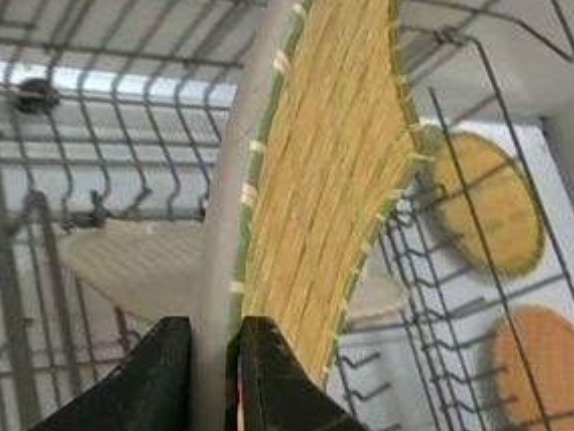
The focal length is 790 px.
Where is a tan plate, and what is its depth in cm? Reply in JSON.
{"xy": [502, 196], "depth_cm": 90.6}
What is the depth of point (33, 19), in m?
0.534
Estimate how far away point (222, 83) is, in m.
0.685
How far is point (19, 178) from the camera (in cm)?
59.7
